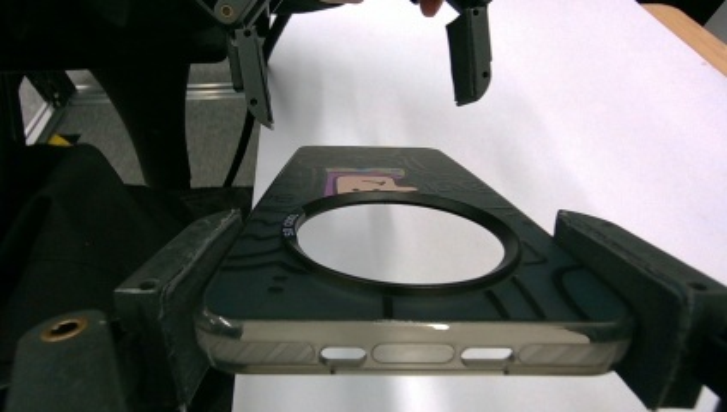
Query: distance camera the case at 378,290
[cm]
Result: Along the camera's viewing axis, the case at 378,290 is 7 cm out.
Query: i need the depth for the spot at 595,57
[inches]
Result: The spot at 595,57 has a depth from the camera of 17 in.
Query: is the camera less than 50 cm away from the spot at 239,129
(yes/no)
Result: no
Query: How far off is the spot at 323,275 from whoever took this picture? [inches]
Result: Seen from the camera, the spot at 323,275 lies at a depth of 3 in.
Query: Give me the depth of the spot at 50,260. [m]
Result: The spot at 50,260 appears at a camera distance of 0.22 m.
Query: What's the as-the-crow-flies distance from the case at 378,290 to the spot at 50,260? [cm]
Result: The 3D distance between the case at 378,290 and the spot at 50,260 comes to 24 cm.
